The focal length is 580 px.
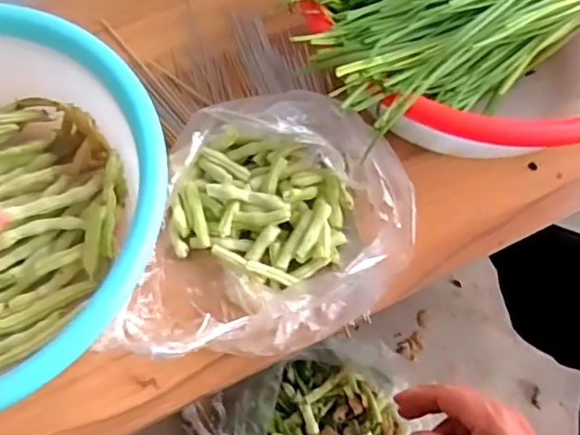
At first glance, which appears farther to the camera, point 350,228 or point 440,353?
point 440,353

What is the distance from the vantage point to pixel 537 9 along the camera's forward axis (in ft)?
1.783

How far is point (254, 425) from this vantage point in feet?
2.218

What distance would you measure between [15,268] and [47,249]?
0.033 metres

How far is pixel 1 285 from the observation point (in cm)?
51.3

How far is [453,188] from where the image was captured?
0.616m

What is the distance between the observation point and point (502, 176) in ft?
2.007

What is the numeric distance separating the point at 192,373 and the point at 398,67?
31.2 centimetres

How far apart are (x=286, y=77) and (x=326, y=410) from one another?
0.389m

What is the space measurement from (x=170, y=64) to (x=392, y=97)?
0.913ft

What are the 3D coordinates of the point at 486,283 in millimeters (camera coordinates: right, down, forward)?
(279, 96, 847)

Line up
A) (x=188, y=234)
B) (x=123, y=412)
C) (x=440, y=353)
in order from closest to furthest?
1. (x=123, y=412)
2. (x=188, y=234)
3. (x=440, y=353)

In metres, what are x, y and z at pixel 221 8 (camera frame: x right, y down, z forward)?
(-0.079, -0.239, 0.673)

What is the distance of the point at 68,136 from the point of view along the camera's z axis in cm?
56.4

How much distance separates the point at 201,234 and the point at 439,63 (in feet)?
0.827

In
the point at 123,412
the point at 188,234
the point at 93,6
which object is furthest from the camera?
the point at 93,6

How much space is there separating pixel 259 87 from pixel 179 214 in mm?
174

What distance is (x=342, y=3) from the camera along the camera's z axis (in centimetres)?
53.4

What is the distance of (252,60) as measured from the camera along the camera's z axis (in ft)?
2.106

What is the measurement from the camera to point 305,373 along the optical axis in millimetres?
713

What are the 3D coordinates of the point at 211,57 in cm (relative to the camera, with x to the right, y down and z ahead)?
(-8.8, -17.5, 64.4)
